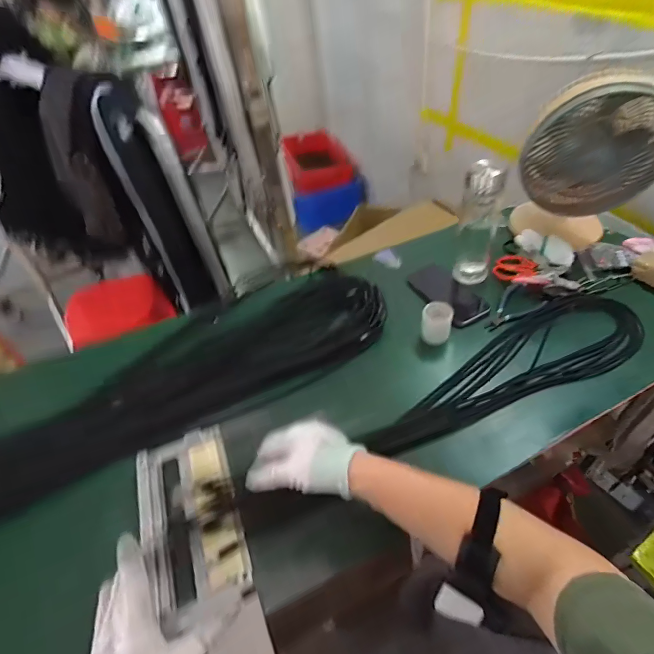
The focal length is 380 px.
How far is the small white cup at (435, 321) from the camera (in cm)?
62.3
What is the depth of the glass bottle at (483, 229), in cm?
67.6
